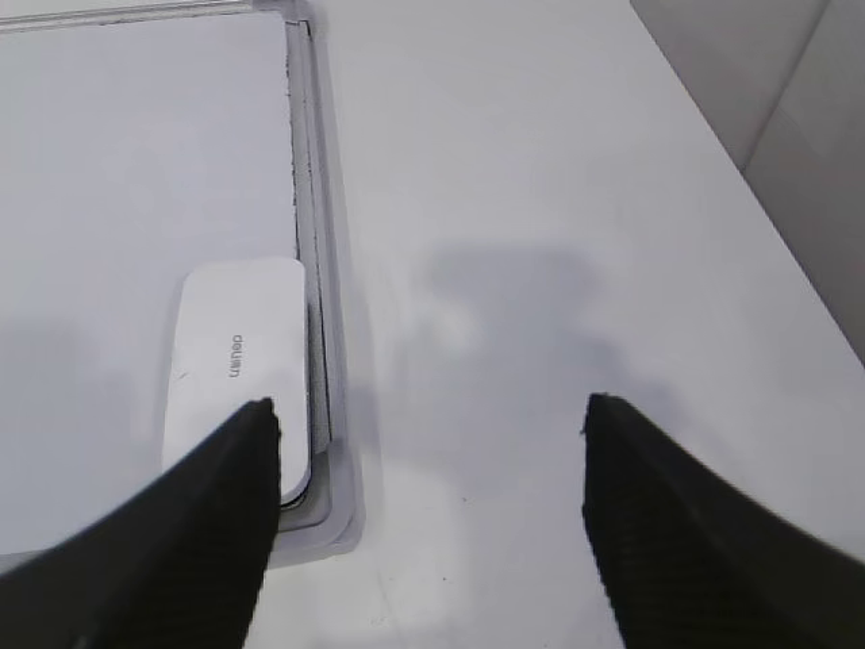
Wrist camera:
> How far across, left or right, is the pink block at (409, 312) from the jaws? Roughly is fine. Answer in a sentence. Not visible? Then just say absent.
absent
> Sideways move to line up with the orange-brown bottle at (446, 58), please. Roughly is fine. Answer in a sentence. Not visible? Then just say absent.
absent
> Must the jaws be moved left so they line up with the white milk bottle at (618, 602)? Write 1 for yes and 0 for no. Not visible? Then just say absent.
absent
